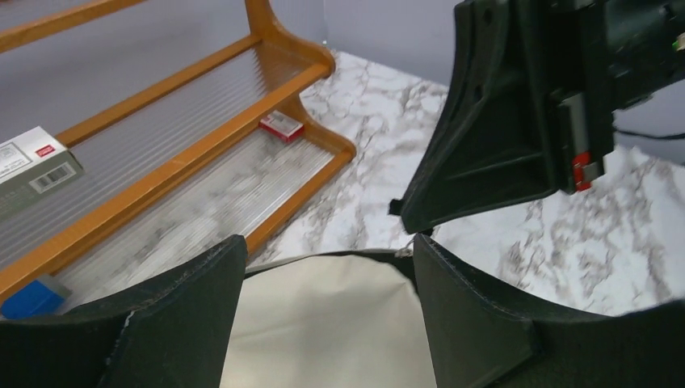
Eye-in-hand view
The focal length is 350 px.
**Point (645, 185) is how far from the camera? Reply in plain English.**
The range from the camera to point (645, 185) is 55.0 cm.

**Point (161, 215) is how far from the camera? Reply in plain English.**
The range from the camera to point (161, 215) is 49.7 cm.

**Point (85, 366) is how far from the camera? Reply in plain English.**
The range from the camera to point (85, 366) is 5.6 cm.

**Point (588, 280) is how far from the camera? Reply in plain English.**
The range from the camera to point (588, 280) is 44.6 cm.

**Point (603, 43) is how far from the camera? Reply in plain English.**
The range from the camera to point (603, 43) is 14.0 cm.

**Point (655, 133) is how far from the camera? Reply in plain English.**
The range from the camera to point (655, 133) is 60.5 cm.

